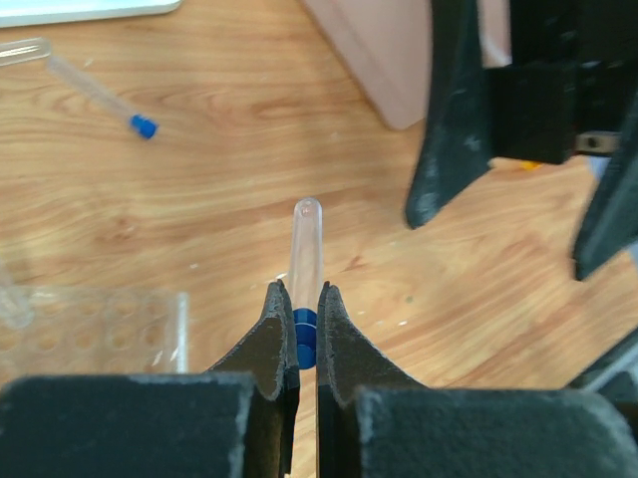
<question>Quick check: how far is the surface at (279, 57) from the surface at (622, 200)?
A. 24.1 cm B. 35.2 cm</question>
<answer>B</answer>
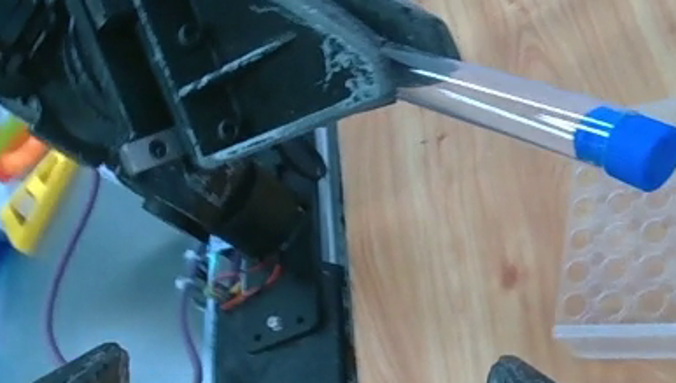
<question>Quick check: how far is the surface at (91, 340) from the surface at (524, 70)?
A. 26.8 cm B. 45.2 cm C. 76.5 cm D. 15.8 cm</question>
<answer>B</answer>
